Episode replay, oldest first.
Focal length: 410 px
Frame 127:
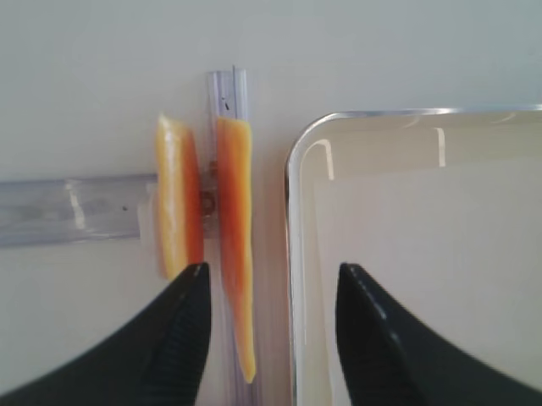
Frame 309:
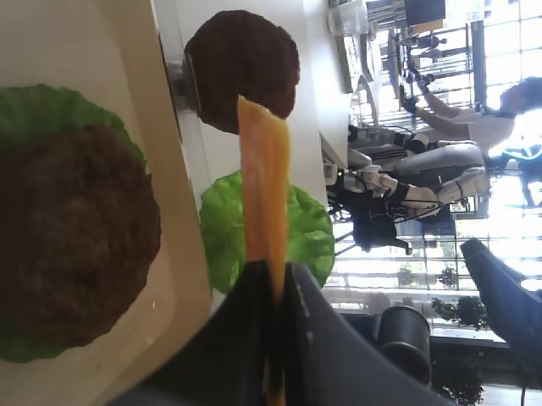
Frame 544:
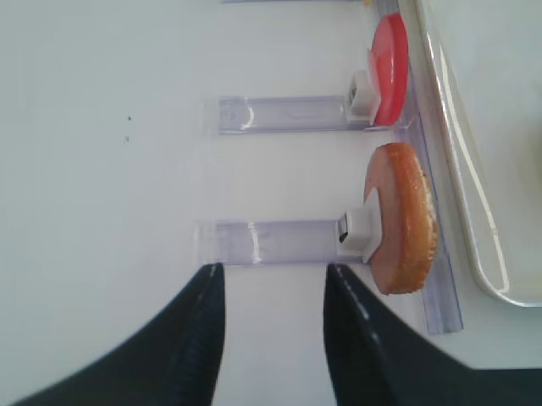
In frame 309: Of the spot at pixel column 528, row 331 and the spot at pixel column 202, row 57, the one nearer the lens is the spot at pixel column 202, row 57.
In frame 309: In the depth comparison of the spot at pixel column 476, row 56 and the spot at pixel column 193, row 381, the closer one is the spot at pixel column 193, row 381.
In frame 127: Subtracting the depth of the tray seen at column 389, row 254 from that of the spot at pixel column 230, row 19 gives -3.4 cm.
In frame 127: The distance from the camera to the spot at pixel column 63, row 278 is 22.4 cm.
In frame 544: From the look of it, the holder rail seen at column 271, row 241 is 31.4 cm from the camera.
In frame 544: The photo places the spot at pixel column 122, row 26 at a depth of 40.1 cm.
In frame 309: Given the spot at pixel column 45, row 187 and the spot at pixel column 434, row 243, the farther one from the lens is the spot at pixel column 434, row 243.
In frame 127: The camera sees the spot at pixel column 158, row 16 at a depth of 20.4 cm.
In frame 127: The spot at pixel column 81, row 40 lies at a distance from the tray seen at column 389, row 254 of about 19.9 cm.
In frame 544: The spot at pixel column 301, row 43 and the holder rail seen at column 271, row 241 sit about 19.3 cm from each other.
